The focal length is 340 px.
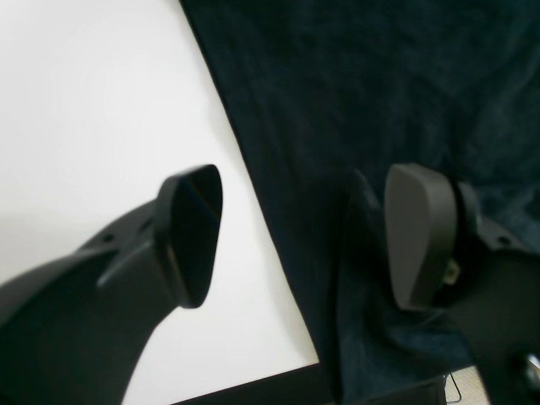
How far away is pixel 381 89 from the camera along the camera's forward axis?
0.615 feet

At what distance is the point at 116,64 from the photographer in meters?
0.20

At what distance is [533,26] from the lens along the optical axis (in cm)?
17.5

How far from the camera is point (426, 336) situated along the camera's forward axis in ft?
0.69

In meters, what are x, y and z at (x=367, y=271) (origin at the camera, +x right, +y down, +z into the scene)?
(0.062, 0.044, 0.206)

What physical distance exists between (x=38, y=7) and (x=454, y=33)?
0.757 feet

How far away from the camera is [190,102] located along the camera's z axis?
0.20 meters

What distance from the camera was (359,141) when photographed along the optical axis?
7.69 inches

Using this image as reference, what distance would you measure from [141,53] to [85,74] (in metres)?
0.03

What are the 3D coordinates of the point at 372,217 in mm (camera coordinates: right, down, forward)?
(62, 9, 198)

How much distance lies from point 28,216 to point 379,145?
0.21m

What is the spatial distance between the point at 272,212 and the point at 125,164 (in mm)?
90

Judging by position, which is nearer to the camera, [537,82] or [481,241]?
[481,241]

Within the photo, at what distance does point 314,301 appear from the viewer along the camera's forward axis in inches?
8.31

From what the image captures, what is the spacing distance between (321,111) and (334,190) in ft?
0.15

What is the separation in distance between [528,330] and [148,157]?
0.20m

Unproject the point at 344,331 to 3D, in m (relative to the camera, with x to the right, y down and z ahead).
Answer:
(0.049, 0.084, 0.213)

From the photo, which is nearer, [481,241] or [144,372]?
[481,241]

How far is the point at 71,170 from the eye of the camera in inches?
8.37

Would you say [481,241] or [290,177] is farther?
[290,177]

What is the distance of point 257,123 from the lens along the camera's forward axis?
0.20m
